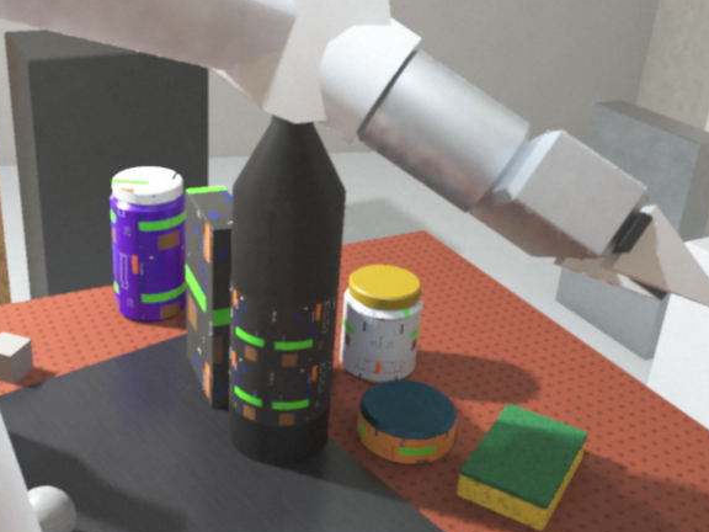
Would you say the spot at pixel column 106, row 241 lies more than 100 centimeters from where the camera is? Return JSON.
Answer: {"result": true}
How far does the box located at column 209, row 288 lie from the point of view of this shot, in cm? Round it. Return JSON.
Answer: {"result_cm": 76}
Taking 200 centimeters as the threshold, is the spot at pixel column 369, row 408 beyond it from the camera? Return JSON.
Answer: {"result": false}
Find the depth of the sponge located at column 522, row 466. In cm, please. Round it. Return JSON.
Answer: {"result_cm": 73}
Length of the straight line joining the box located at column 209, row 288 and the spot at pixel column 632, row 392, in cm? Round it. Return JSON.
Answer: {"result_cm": 43}
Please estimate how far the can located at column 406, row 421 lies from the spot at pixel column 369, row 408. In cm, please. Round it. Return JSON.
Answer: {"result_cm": 3}
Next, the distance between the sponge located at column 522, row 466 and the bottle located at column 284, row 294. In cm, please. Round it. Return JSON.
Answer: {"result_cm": 24}
